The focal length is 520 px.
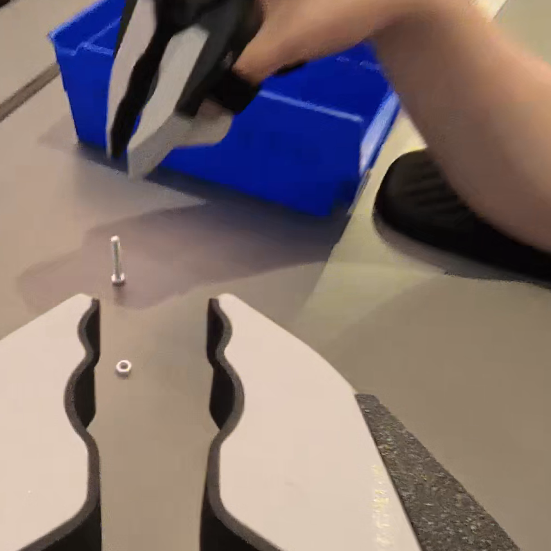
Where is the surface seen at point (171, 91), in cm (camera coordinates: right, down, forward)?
(-6.2, -10.1, 29.5)

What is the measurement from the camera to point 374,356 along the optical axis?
394 mm

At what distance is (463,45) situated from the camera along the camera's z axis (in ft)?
1.173

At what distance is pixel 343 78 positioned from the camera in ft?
1.983

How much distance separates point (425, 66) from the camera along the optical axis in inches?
14.30

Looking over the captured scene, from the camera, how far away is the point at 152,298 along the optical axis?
0.391m

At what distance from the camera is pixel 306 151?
1.463 ft

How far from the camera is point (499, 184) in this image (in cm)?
42.4

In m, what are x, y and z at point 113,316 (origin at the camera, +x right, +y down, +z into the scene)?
(-0.124, 0.032, 0.372)

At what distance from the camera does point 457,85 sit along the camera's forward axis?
37.2 centimetres

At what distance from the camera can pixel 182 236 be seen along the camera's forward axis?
446mm
